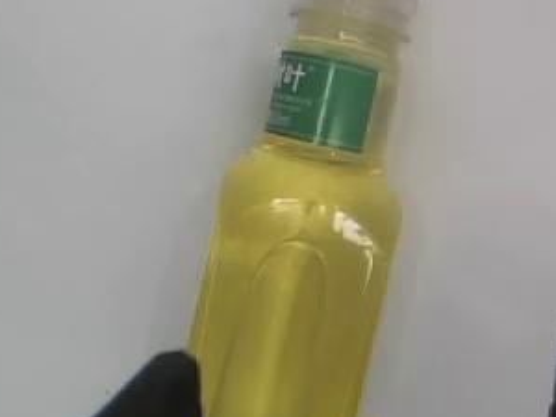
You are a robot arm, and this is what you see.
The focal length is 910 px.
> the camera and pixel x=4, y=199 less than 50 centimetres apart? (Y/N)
Y
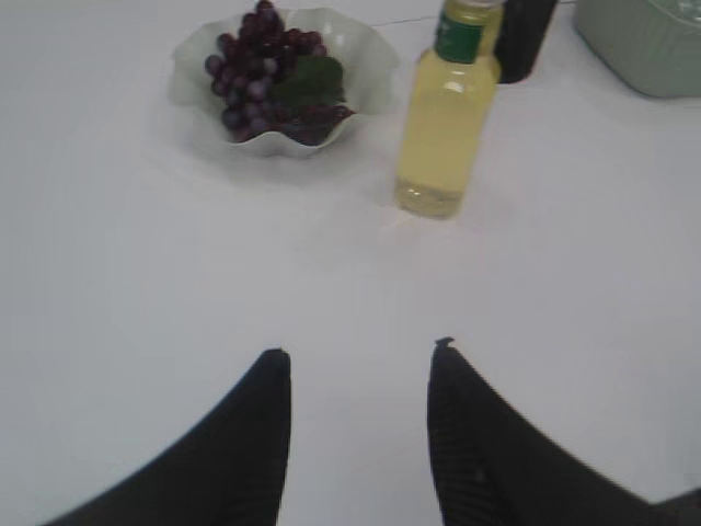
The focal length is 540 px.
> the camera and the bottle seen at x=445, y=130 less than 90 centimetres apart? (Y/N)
Y
